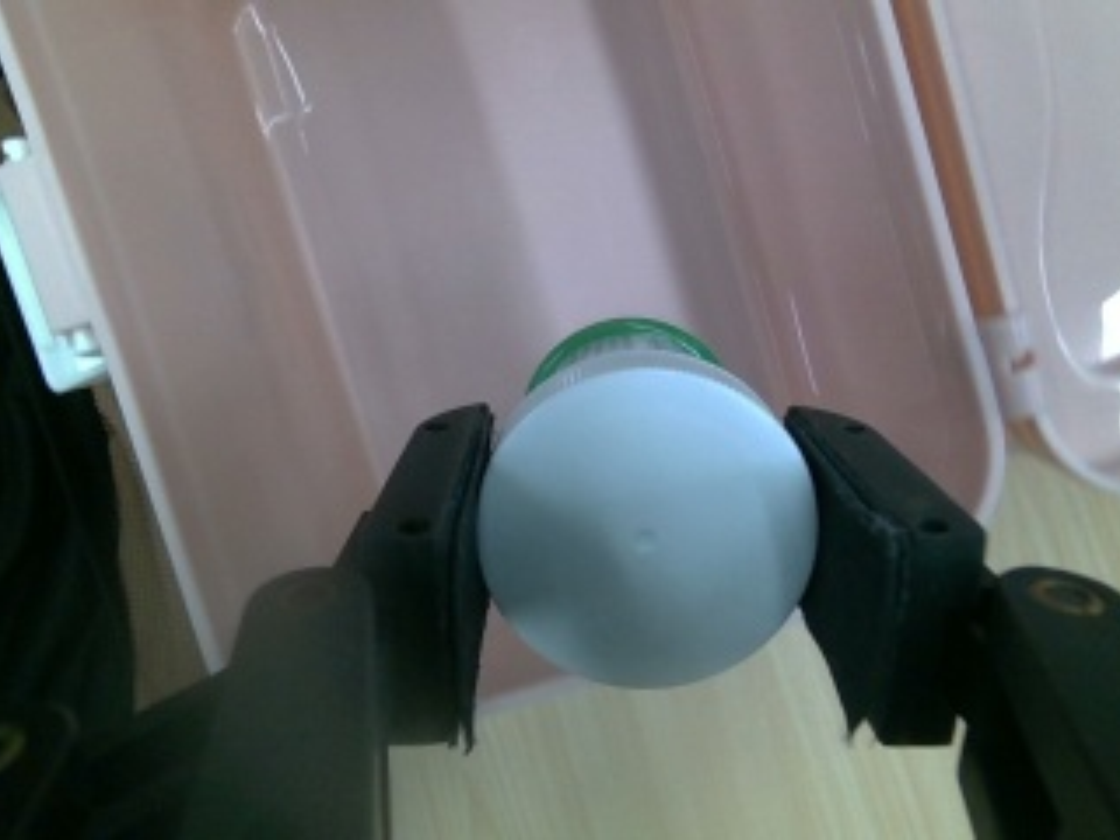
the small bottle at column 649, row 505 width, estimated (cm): 3.9
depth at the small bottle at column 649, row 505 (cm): 8.5
